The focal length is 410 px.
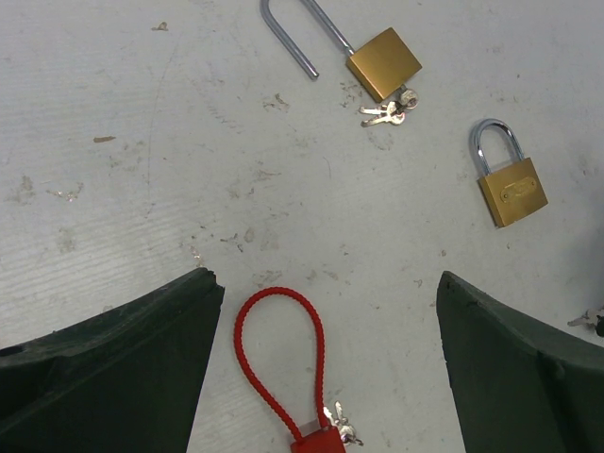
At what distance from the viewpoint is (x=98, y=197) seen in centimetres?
27.1

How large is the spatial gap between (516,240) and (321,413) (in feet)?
0.81

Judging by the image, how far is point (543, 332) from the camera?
0.274 ft

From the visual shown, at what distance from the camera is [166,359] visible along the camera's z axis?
0.11 meters

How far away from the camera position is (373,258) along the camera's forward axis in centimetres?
32.6

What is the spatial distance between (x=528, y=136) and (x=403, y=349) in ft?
0.86

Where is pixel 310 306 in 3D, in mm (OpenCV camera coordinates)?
(7, 58, 299)

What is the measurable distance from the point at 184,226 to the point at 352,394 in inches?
6.82

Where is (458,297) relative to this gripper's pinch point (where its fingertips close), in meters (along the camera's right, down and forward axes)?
(0.038, 0.002, -0.033)

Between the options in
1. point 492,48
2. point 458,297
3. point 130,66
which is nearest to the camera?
point 458,297

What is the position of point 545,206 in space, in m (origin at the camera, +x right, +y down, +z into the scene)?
(0.251, -0.021, 0.398)

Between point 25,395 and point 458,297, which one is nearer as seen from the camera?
point 25,395

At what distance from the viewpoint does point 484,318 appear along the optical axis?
3.70 inches

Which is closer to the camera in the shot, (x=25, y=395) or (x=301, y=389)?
(x=25, y=395)

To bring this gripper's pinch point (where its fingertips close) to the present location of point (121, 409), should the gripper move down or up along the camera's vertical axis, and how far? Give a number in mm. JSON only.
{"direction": "down", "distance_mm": 19}

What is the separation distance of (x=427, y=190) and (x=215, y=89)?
0.19 meters

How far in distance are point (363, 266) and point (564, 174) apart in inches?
10.48

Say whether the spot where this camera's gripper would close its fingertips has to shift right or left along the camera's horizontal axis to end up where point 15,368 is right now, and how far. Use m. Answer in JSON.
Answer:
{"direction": "left", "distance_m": 0.049}

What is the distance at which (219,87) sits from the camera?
307 millimetres

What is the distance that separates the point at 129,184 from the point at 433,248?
241 mm

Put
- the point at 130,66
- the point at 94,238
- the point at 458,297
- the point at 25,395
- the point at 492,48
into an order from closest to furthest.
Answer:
the point at 25,395 → the point at 458,297 → the point at 94,238 → the point at 130,66 → the point at 492,48

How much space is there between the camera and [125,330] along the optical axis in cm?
9.2

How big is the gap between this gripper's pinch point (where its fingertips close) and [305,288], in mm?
158

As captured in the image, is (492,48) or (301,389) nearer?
(301,389)

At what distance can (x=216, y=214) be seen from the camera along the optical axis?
0.960 feet

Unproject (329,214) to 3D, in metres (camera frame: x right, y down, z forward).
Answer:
(0.023, -0.009, 0.320)

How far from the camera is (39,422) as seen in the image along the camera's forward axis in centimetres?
6.6
